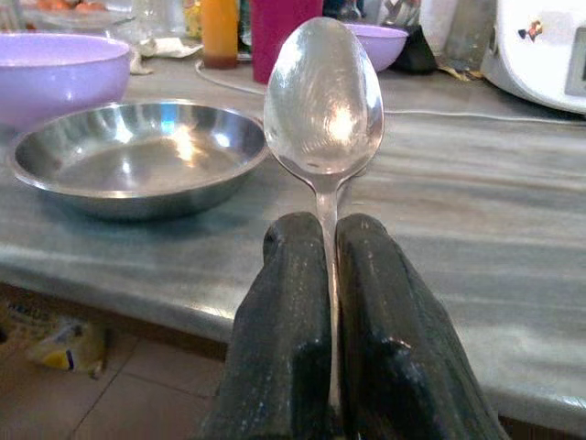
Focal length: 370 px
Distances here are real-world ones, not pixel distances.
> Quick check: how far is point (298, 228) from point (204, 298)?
Around 97mm
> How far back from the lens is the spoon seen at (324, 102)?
Around 126mm
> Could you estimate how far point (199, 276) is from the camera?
Around 178mm
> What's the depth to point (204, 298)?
Around 167mm
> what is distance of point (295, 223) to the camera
Around 91mm
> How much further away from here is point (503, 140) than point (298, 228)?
Around 285mm
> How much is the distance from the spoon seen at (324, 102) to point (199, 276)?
Around 102mm
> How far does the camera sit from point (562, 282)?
Around 191mm
